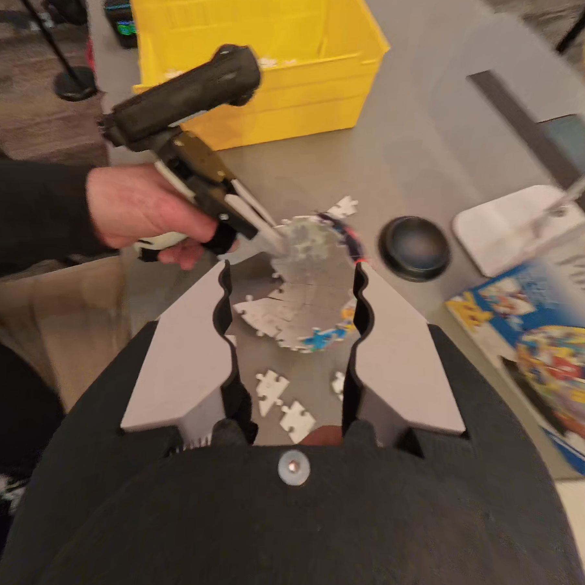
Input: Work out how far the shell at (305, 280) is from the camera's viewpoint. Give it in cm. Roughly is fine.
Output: 28
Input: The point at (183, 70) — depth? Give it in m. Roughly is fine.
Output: 0.42
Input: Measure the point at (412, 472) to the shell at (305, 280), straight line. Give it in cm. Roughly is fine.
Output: 24
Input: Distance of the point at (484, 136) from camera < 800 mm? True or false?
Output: true
